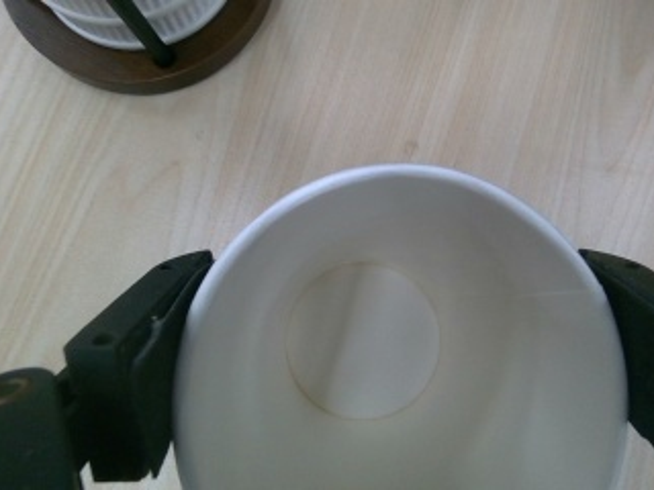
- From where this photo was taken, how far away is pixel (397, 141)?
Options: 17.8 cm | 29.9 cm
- 17.8 cm
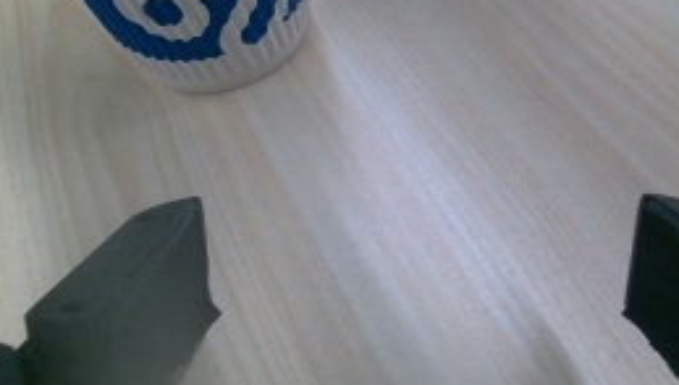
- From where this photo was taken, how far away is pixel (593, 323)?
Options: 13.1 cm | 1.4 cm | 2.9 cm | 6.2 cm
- 13.1 cm
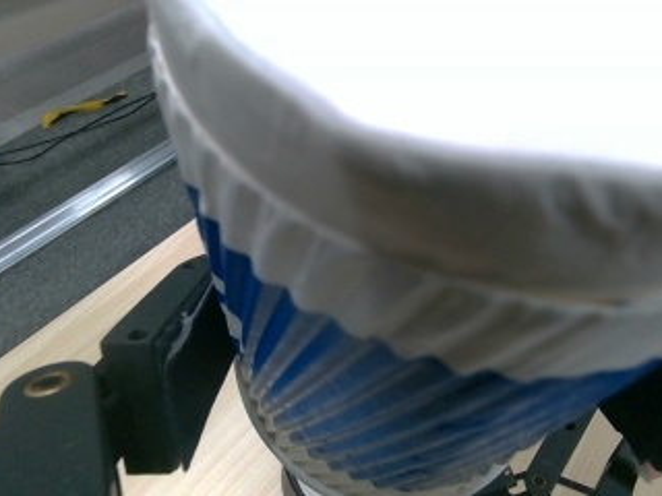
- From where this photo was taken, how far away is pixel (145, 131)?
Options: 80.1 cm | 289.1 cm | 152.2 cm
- 152.2 cm
